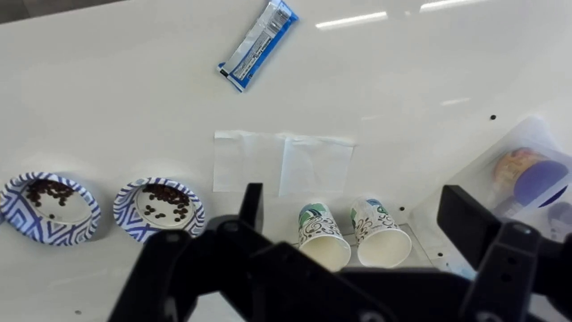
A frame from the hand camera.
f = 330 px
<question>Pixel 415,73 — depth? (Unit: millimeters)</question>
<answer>510 mm.</answer>
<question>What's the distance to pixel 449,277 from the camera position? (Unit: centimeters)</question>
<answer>9.4 cm.</answer>
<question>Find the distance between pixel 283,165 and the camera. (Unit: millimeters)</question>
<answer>568 mm.</answer>
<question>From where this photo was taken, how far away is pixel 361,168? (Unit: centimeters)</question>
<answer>58.5 cm.</answer>
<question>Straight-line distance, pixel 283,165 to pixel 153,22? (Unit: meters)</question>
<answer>0.290 m.</answer>
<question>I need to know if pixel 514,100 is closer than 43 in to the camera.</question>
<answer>Yes.</answer>
